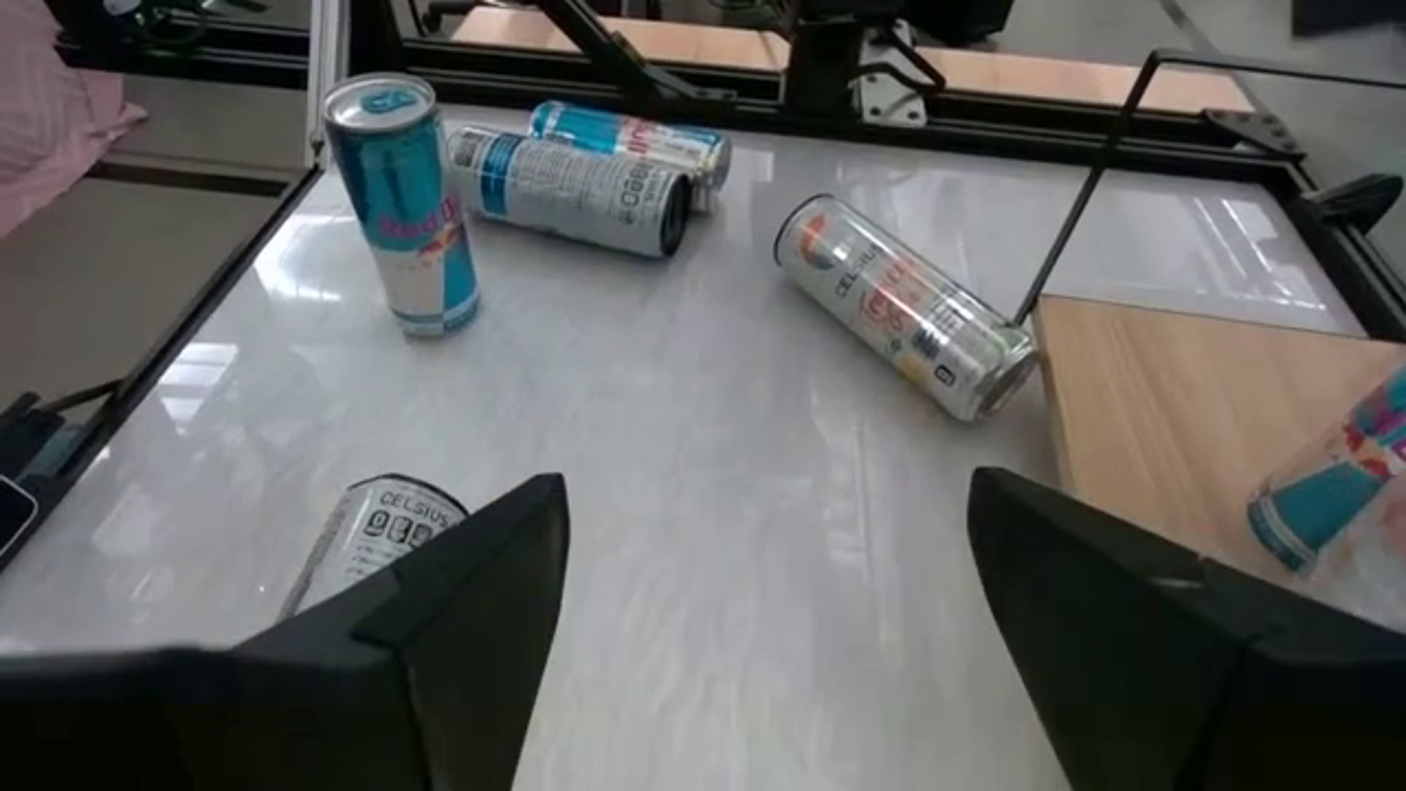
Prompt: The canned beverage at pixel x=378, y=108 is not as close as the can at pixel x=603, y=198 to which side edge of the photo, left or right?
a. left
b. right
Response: b

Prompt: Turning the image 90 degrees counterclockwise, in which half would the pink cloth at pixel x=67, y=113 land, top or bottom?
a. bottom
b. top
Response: a

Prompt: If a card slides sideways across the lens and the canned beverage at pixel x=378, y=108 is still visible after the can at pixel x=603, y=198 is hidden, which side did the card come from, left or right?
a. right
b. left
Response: a

